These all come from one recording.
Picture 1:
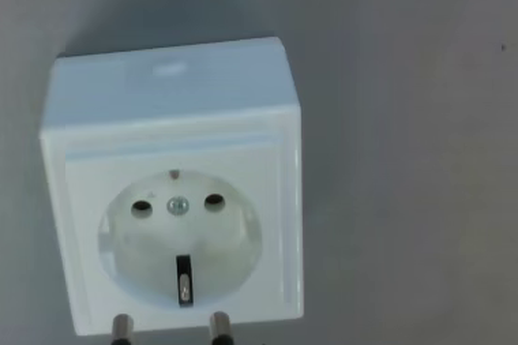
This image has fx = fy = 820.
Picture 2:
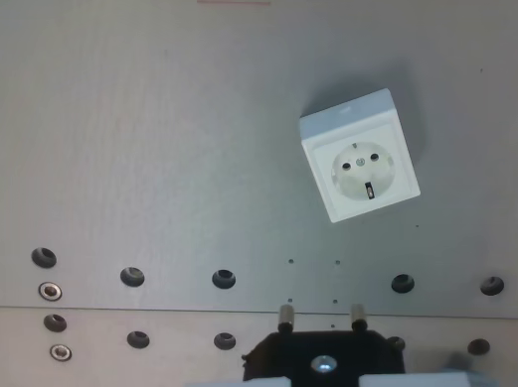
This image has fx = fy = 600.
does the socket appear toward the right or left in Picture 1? left
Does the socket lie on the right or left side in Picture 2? right
